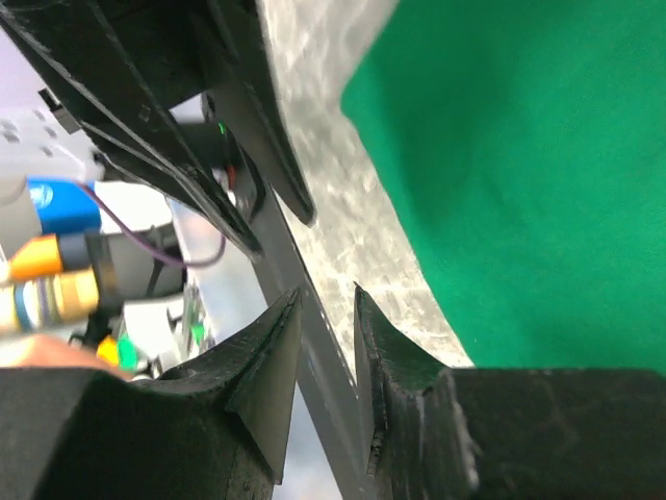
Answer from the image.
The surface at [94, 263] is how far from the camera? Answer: It's 244.6 centimeters away.
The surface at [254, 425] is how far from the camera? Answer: It's 7.8 centimeters away.
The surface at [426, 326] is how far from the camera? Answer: It's 25.4 centimeters away.
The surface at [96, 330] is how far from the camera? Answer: It's 240.0 centimeters away.
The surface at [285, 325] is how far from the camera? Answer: It's 11.2 centimeters away.
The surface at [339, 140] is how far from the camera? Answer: It's 29.9 centimeters away.
